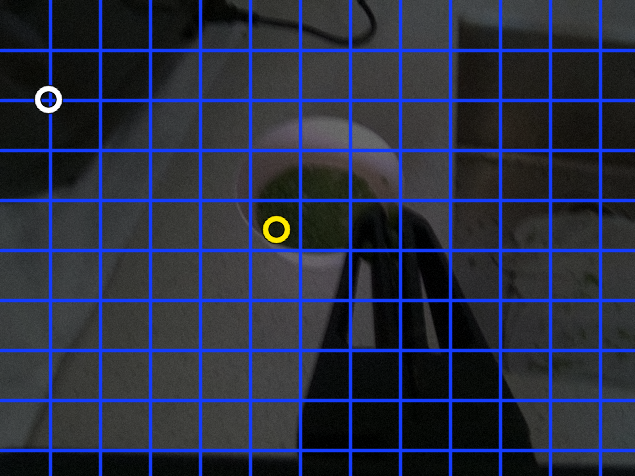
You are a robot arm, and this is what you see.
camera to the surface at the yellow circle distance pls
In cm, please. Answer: 31.9
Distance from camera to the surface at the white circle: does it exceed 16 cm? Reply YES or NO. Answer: YES
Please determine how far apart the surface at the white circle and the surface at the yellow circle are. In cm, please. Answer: 15.6
